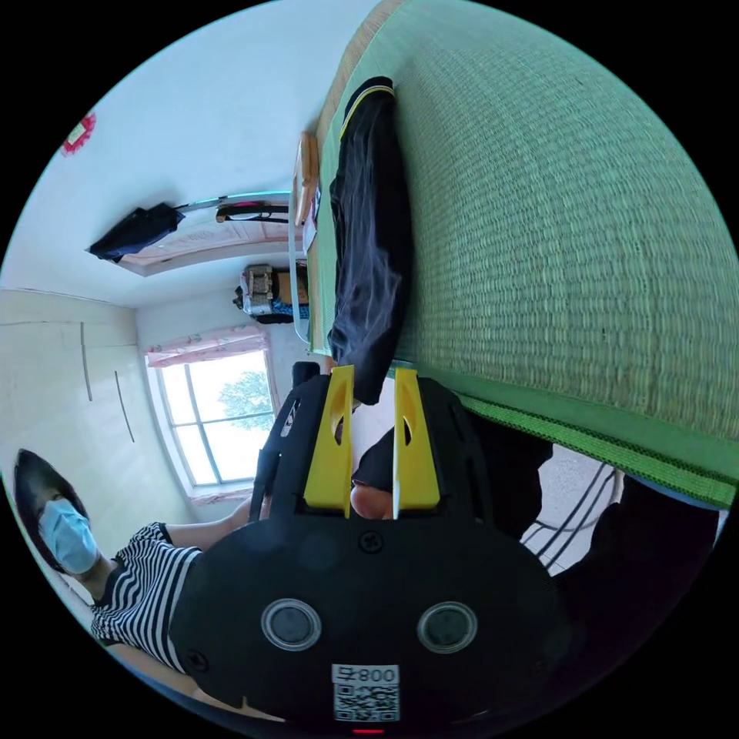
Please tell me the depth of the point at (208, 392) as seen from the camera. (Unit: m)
3.48 m

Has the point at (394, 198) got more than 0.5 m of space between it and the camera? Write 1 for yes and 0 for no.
0

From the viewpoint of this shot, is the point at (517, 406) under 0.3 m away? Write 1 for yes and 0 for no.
1

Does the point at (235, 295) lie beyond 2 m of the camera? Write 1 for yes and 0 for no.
1

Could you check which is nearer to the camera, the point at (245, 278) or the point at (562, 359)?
the point at (562, 359)

